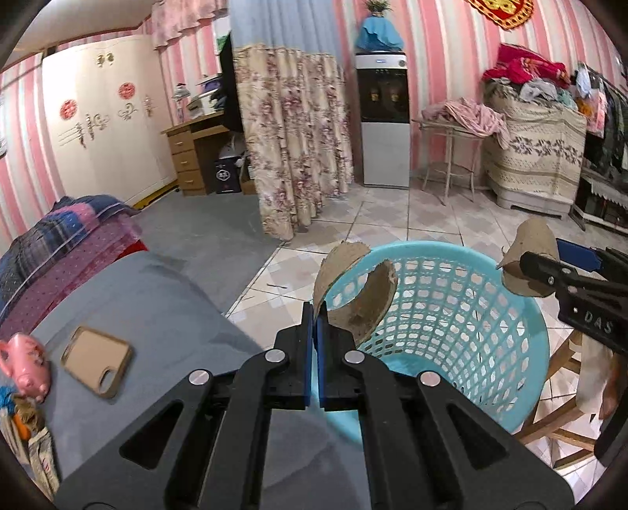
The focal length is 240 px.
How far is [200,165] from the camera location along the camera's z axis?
1.957 meters

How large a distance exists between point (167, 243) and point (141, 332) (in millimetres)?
1470

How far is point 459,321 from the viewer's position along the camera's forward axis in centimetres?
29.5

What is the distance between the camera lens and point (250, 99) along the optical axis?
809 millimetres

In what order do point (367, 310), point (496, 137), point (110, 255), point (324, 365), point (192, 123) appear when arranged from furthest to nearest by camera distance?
point (192, 123), point (496, 137), point (110, 255), point (367, 310), point (324, 365)

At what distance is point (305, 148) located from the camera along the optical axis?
1.124m

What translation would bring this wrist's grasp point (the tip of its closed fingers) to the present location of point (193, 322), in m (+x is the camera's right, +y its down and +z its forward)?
(-0.132, 0.045, 0.104)

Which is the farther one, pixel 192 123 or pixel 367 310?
pixel 192 123

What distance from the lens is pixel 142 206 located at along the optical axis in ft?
7.261

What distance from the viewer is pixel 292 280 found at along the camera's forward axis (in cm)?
102.1

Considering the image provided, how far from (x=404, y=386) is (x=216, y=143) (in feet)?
7.884

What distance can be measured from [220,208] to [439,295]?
70.74 inches

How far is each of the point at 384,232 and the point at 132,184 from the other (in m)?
2.555

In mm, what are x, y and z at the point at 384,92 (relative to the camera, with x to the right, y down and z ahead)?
(488, -1079, 1356)

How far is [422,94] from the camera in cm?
147.5

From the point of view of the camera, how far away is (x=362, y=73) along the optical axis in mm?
1316

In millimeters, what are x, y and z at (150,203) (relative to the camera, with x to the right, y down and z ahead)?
(-1862, -533, 2292)

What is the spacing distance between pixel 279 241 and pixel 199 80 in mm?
2155

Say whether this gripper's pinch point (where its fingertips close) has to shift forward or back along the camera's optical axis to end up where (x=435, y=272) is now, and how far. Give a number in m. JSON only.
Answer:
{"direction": "forward", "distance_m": 0.163}

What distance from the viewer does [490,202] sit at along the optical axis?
141.4cm

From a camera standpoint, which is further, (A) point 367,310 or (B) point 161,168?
(B) point 161,168

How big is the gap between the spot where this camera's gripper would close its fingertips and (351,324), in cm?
2.3

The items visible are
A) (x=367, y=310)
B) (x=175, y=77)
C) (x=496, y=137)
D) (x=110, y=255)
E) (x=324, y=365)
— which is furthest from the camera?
(x=175, y=77)

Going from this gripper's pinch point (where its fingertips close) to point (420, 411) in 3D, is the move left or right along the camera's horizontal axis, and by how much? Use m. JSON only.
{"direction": "right", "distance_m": 0.032}

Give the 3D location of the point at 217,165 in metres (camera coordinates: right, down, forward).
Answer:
(-0.857, -0.749, 1.951)

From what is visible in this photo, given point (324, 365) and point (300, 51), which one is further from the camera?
point (300, 51)

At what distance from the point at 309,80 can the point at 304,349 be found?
4.400 ft
